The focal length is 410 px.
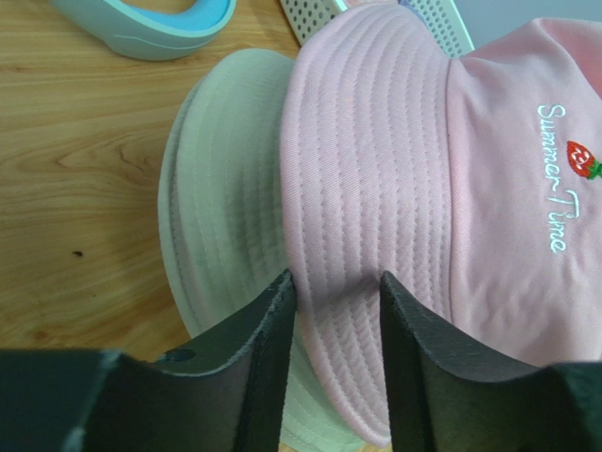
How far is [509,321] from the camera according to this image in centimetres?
15.4

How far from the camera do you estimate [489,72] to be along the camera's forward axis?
17.5cm

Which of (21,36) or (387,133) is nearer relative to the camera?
(387,133)

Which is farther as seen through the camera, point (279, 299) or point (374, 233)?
point (374, 233)

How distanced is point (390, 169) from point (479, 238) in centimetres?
4.6

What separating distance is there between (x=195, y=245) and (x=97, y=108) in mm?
206

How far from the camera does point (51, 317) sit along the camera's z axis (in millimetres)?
246

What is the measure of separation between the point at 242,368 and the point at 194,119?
126 mm

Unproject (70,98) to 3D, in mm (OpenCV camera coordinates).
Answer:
(-160, -89, 299)

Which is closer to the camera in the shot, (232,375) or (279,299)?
(232,375)

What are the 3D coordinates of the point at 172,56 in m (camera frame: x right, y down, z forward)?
(-0.105, -0.140, 0.348)

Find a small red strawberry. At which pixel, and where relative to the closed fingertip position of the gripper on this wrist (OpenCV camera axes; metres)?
[585, 159], offset (0.112, -0.050, 0.020)

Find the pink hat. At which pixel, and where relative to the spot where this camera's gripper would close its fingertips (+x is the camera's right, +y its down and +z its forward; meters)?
(517, 188), offset (0.074, -0.036, 0.009)

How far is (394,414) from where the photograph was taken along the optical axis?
4.19 inches

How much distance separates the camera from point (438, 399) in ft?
0.199

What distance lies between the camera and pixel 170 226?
167 mm

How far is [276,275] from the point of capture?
0.511 ft

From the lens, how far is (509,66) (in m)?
0.177

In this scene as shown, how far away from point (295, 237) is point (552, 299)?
105mm
